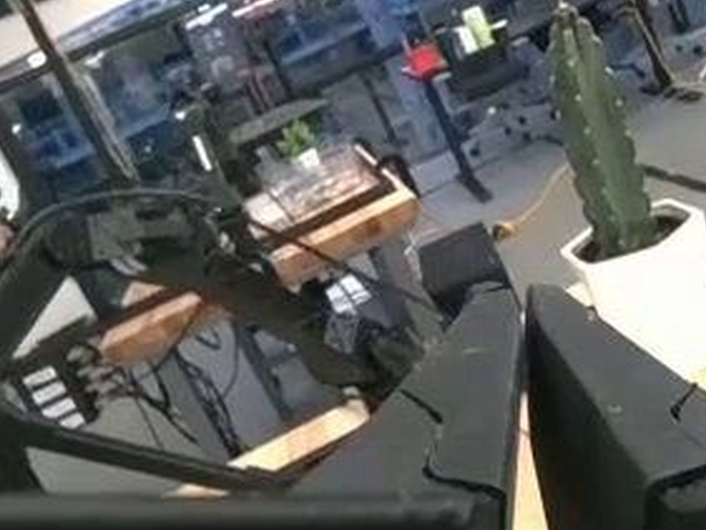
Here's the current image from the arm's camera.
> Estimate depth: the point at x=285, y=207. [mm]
2294
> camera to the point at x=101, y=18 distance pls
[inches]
193.5
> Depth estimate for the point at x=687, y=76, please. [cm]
460.3
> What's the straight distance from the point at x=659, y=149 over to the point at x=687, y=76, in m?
1.029
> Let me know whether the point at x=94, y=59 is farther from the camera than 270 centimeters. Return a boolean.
True
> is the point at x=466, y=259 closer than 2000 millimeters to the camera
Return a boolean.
False
